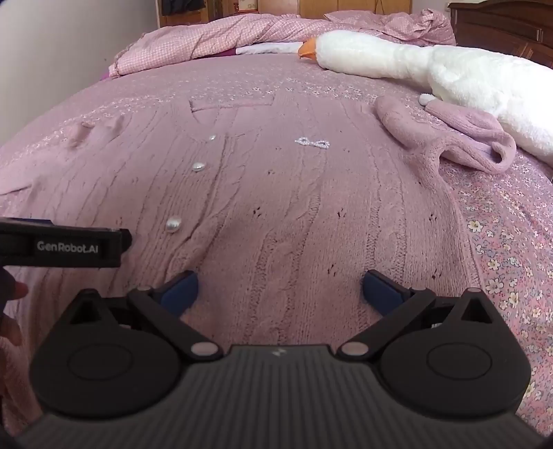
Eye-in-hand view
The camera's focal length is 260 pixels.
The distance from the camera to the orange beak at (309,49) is 59.9 cm.
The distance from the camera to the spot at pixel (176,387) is 4.1 cm.
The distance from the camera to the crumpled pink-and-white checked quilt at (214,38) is 88.8 cm.
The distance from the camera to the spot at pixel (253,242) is 16.1 cm.
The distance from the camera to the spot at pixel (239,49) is 93.4 cm.
